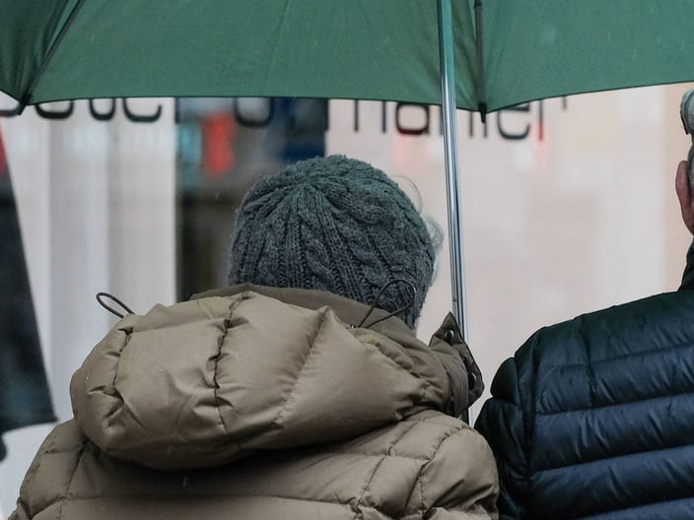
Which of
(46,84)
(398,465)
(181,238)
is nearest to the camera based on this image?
(398,465)

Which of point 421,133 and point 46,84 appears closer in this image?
point 46,84

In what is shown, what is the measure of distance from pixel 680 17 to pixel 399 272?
212cm

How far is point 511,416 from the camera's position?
16.8ft

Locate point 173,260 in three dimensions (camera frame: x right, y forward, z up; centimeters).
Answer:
(-44, 1066, 0)

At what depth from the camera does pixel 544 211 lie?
1148cm

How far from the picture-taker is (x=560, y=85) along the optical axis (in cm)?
755

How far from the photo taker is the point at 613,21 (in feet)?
24.1

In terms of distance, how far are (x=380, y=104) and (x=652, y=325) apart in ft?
19.5

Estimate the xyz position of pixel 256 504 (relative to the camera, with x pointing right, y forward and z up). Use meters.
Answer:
(-0.10, 4.78, -0.28)

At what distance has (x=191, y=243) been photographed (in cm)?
1065

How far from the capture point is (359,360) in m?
4.73

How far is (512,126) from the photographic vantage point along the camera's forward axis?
36.9 ft

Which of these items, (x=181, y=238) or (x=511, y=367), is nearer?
(x=511, y=367)

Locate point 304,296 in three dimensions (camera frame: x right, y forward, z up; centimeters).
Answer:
(-5, 499, -4)

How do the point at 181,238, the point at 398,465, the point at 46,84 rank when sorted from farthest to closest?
the point at 181,238, the point at 46,84, the point at 398,465

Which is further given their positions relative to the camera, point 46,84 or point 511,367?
point 46,84

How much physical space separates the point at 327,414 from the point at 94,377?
285 millimetres

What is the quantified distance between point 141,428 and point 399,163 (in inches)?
258

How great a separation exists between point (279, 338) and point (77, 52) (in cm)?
244

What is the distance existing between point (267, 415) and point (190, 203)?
6003mm

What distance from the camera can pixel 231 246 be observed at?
5.30m

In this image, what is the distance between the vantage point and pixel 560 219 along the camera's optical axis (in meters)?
11.5
